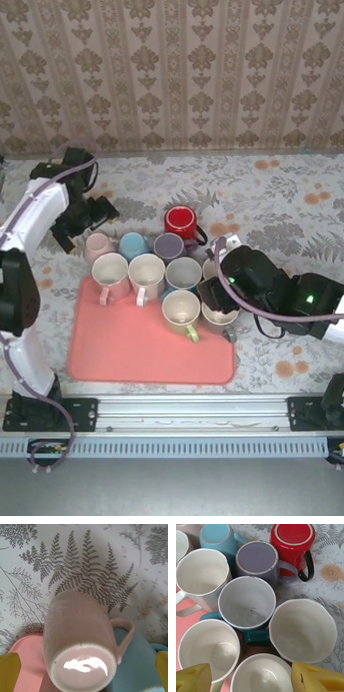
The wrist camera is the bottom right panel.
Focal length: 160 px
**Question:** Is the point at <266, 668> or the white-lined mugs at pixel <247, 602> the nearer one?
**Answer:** The point at <266, 668>

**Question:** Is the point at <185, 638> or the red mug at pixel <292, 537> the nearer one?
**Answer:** The point at <185, 638>

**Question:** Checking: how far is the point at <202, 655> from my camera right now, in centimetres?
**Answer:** Roughly 25.7 cm

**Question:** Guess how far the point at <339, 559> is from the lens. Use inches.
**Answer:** Roughly 15.0 in

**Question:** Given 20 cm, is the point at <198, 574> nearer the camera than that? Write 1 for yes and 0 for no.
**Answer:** 0

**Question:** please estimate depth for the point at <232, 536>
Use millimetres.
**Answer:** Roughly 287 mm

